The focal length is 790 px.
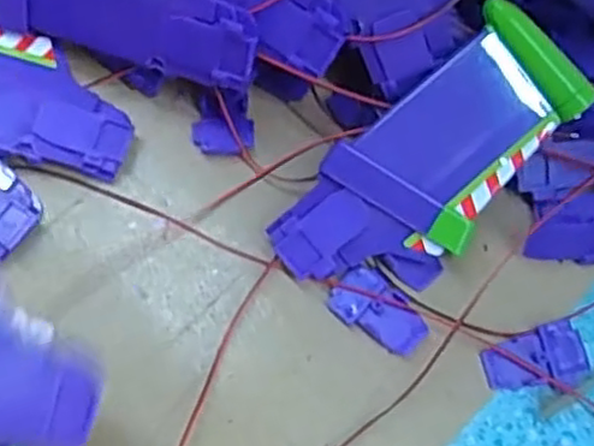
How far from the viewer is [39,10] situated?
22.3 cm

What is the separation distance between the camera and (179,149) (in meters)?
0.233

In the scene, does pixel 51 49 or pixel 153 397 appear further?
pixel 51 49

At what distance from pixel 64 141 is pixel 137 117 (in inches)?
0.92

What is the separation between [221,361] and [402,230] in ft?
0.199

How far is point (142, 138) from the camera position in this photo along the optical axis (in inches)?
9.17

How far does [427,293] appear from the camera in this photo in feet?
0.730

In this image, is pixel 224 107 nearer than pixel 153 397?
No

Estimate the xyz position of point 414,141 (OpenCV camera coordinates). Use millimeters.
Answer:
(32, -22, 215)

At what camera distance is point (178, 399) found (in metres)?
0.209

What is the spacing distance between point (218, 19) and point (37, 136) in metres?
0.062

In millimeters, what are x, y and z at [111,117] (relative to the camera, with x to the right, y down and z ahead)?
(-54, -31, 228)

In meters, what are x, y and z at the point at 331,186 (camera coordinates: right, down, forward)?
(0.009, -0.010, 0.213)

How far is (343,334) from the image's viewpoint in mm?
217

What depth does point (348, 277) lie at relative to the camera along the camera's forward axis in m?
0.219

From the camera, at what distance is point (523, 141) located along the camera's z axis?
214 millimetres

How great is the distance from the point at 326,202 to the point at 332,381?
49 millimetres

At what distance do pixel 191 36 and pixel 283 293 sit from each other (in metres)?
0.074

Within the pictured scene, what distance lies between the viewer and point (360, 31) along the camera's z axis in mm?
213

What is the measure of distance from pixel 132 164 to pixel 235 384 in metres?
0.071
